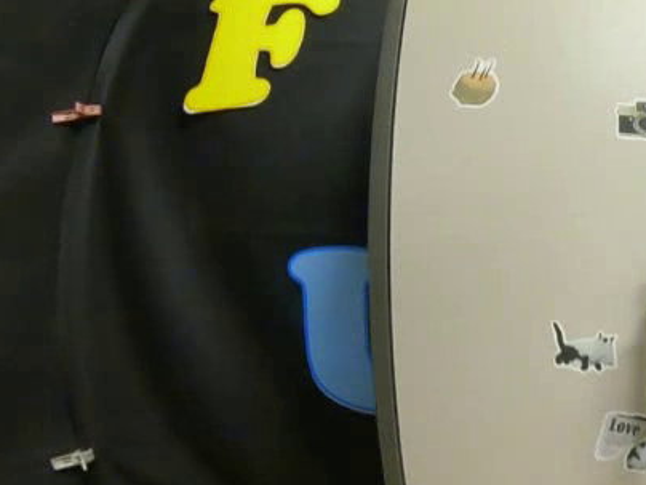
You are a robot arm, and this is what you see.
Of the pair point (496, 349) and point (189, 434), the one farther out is point (189, 434).
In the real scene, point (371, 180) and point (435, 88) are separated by 0.10 m, point to point.
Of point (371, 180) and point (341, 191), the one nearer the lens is point (371, 180).
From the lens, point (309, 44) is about 0.90 m away.
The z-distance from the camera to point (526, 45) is 0.38 m.
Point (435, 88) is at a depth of 0.41 m.
